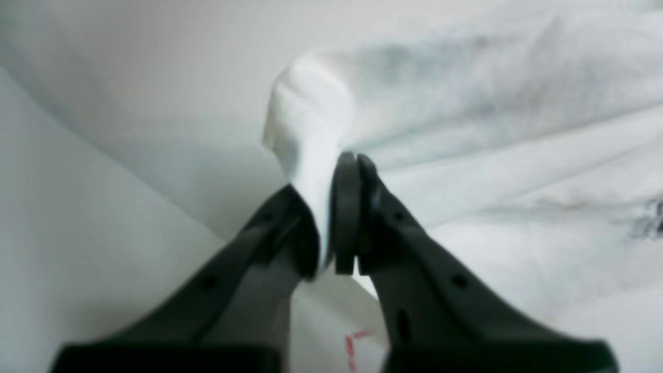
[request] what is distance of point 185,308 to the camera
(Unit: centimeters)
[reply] About 5.5 centimeters
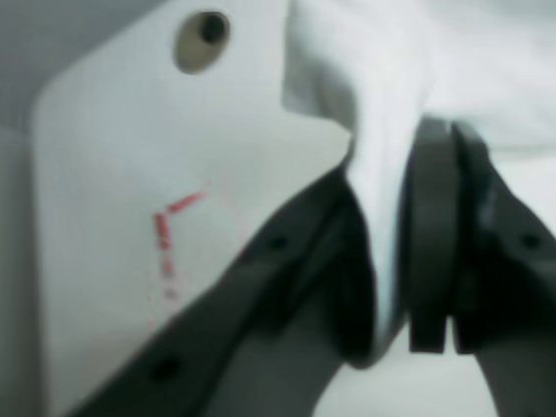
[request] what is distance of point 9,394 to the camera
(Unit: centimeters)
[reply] About 62.9 centimeters
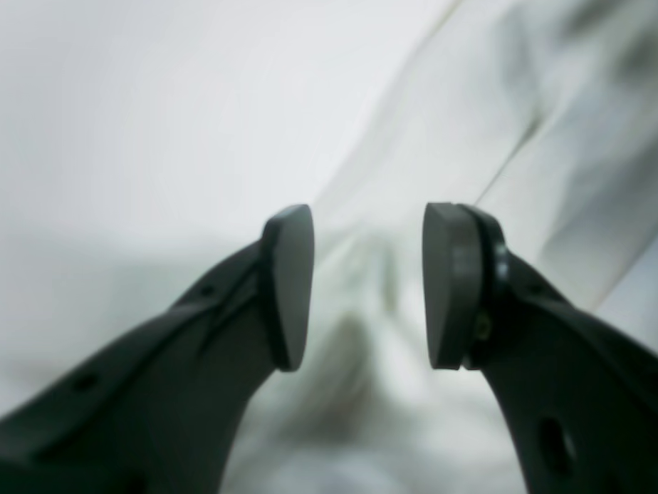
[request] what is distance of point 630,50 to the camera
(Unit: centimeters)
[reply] About 18.3 centimeters
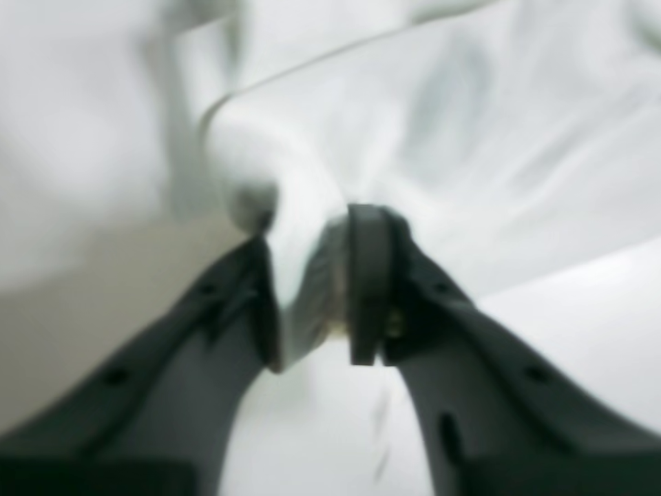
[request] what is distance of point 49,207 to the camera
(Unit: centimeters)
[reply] About 10.7 centimeters
